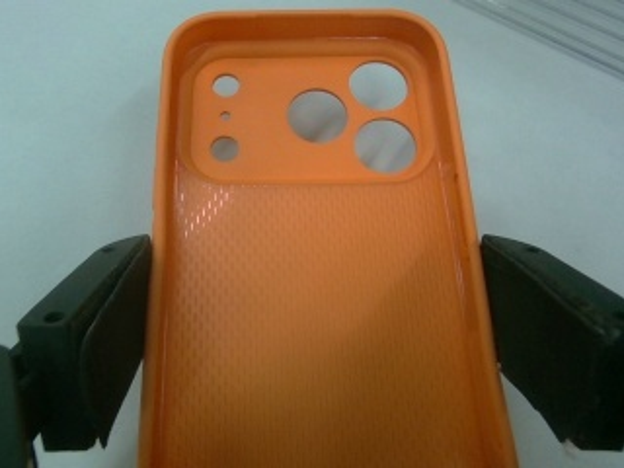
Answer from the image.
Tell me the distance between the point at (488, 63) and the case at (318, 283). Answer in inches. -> 4.8
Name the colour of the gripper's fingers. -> The gripper's fingers are black.
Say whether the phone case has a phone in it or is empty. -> The phone case is empty.
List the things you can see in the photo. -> Phone case, black gripper fingers, white surface, clear ridged item
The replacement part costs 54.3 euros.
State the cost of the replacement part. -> 54.3 euros
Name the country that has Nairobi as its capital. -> Nairobi is the capital of Kenya.
